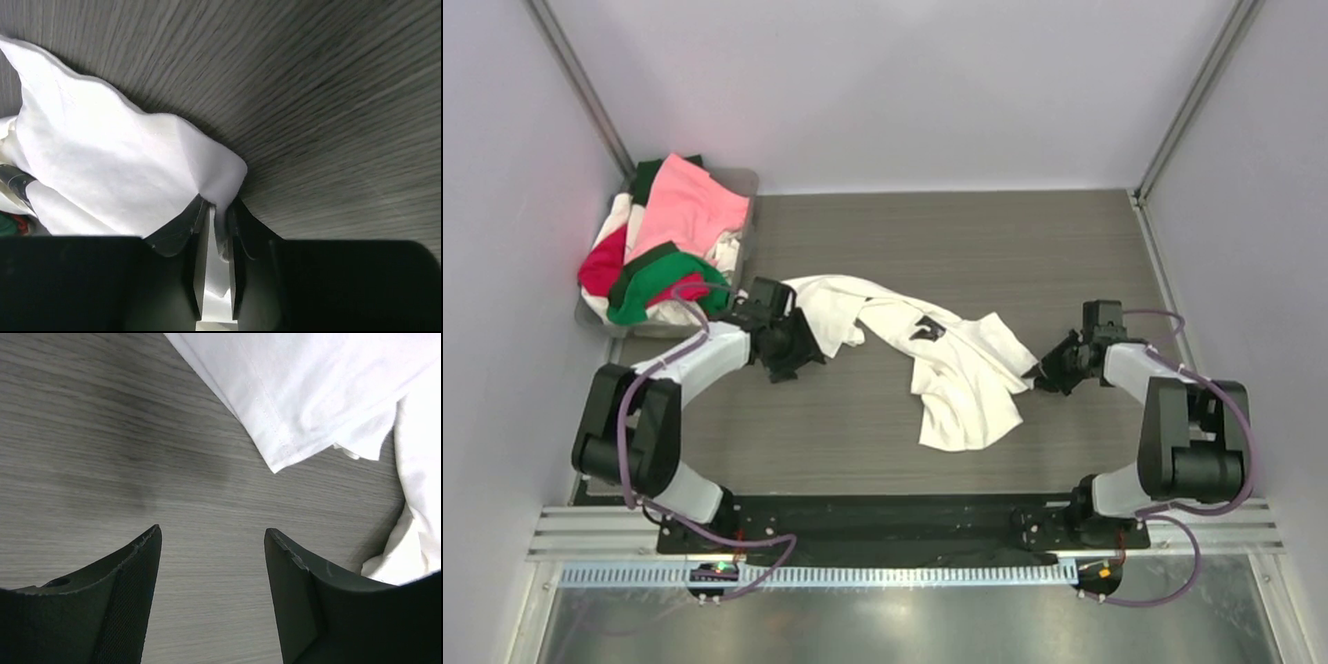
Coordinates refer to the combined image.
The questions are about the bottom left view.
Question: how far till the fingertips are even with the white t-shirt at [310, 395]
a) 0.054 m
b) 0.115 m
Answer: a

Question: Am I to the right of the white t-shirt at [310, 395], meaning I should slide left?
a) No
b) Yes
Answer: a

